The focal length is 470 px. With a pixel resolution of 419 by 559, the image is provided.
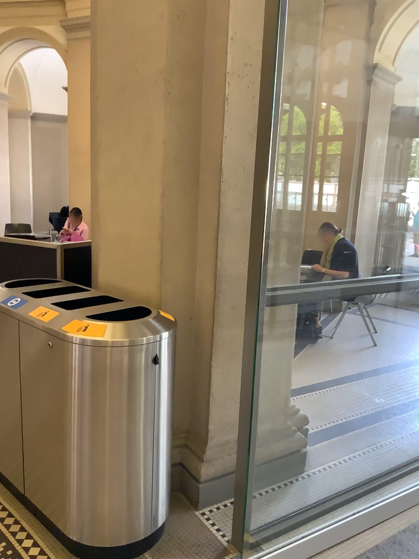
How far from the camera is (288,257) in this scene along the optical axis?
8.02ft

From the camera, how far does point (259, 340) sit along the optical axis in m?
1.91

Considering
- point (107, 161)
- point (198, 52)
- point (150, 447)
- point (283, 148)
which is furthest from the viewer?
point (107, 161)

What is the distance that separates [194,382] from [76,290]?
2.62 ft

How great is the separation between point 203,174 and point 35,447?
146 cm

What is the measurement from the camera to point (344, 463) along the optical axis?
2.76 m

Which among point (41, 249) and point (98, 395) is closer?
point (98, 395)

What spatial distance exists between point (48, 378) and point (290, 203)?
1416 millimetres

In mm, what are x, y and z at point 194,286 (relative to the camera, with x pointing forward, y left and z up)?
(2363, 82, -42)

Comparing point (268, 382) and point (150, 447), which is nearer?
point (150, 447)

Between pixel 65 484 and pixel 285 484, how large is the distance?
122 cm

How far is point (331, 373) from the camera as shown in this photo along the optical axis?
4137 mm

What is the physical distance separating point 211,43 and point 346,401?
271cm

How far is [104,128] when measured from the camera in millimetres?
2441

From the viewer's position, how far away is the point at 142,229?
7.73 feet

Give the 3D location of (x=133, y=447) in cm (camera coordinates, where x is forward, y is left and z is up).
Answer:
(185, 31, -68)

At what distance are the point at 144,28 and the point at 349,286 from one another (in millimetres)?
1546

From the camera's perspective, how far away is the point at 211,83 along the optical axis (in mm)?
2117

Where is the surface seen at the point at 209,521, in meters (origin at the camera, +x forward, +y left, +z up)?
(2.20, 0.00, -1.15)

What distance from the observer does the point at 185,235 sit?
91.1 inches

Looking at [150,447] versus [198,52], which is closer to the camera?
[150,447]

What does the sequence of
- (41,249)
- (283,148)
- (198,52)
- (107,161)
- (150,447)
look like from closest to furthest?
1. (150,447)
2. (198,52)
3. (283,148)
4. (107,161)
5. (41,249)

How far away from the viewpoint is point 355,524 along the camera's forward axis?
2168mm
